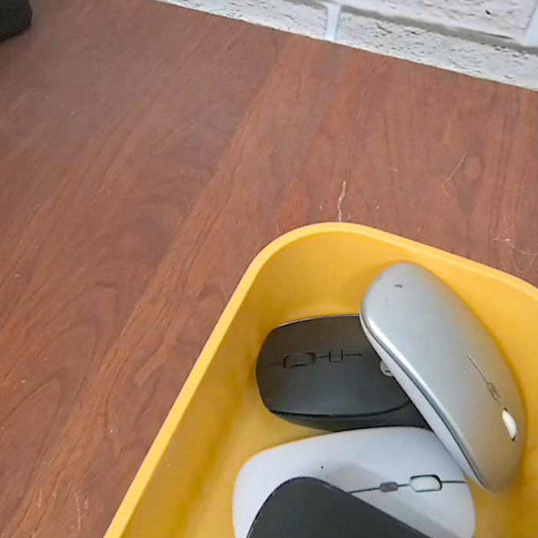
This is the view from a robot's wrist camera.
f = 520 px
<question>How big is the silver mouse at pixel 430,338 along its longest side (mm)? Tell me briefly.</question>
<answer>It comes to about 106 millimeters.</answer>
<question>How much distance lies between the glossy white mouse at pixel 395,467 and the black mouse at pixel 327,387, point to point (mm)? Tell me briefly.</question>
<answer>About 48 millimeters.</answer>
